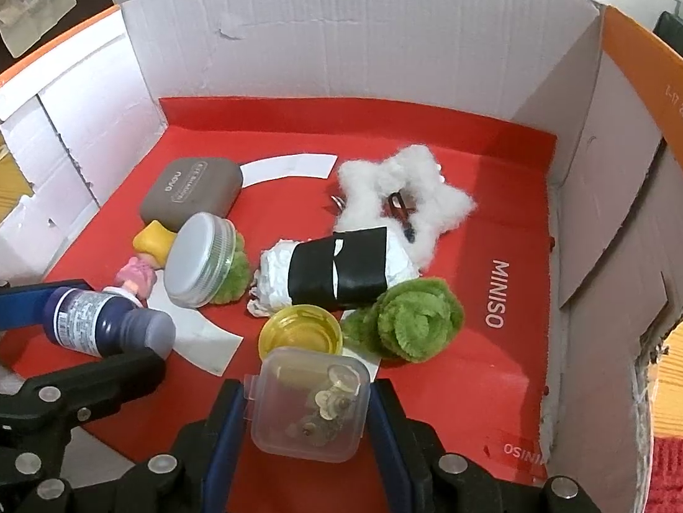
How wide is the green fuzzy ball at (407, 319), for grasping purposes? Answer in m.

0.025 m

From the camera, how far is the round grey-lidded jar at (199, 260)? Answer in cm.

14.4 cm

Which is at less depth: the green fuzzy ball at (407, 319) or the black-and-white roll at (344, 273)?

The green fuzzy ball

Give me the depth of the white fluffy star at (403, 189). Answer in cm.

16.9 cm

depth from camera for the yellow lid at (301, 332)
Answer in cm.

13.6 cm

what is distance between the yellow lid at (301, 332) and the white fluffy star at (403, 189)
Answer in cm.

8.4 cm

